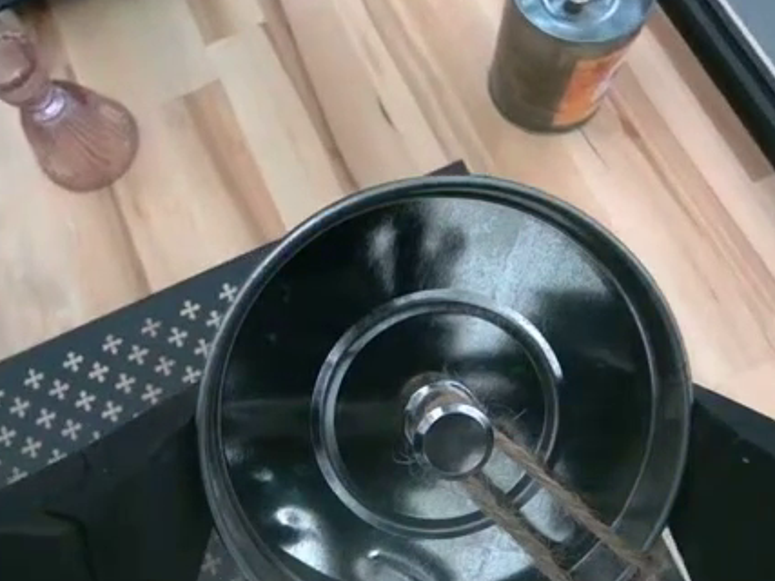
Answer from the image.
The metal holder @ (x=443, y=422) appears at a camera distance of 8.6 cm.
